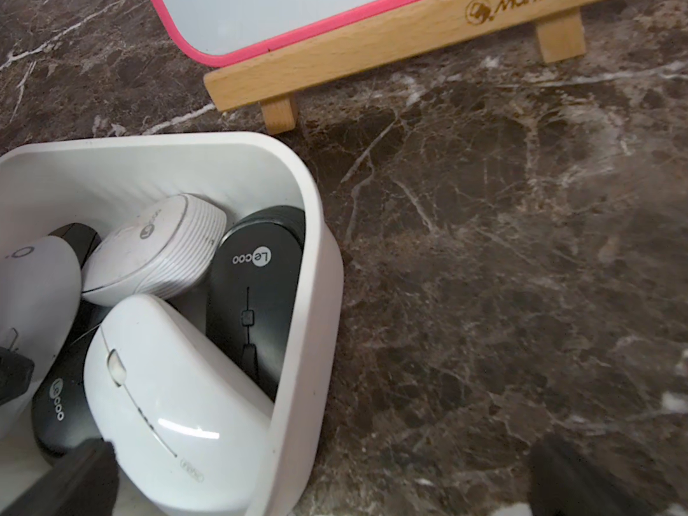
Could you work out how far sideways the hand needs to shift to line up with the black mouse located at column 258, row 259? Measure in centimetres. 2.8 cm left
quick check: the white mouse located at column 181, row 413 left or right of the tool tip left
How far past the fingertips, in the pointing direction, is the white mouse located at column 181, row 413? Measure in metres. about 0.055 m
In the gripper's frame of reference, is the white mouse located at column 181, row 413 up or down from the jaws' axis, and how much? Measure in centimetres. 5.0 cm down
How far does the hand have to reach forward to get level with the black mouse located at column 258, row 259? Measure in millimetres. about 110 mm
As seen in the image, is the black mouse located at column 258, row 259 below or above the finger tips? above
